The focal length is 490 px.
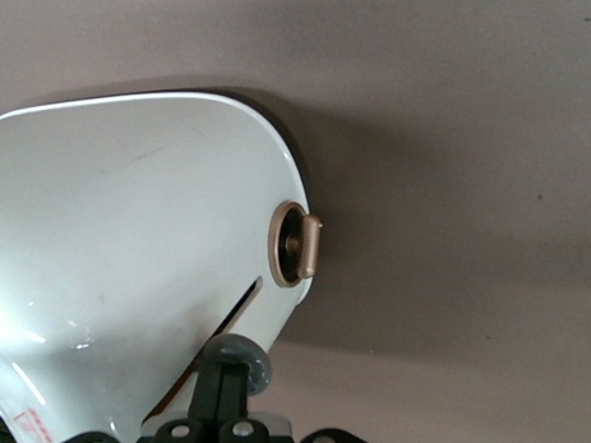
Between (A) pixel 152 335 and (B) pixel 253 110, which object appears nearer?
(A) pixel 152 335

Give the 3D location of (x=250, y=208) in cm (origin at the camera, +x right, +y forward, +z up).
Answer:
(-1.9, 20.4, 0.5)

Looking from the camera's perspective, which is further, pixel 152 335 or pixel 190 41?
pixel 190 41

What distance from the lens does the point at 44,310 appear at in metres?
0.13

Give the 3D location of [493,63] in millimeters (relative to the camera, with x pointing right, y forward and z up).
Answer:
(79, 201, 63)

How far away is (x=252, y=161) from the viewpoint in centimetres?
21.4

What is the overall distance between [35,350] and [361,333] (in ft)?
0.67

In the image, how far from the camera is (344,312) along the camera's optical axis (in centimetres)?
29.4

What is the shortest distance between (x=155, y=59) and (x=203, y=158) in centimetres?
9.4

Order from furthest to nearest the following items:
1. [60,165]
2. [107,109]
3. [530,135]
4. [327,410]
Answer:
[327,410] > [107,109] > [530,135] > [60,165]

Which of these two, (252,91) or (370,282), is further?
(370,282)

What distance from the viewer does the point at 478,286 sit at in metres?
0.25

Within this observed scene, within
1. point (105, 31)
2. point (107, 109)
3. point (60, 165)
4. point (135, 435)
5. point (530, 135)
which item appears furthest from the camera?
point (105, 31)

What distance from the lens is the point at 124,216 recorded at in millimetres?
158

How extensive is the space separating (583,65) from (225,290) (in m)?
0.16

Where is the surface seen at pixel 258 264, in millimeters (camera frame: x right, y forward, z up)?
(-16, 206, -18)

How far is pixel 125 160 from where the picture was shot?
7.10 inches

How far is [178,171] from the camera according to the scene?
184 mm

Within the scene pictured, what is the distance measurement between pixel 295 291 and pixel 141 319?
0.11 meters

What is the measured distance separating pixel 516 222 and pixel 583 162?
0.04m

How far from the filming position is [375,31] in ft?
0.69

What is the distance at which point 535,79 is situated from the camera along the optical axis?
0.20 m

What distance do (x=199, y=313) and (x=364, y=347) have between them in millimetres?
161
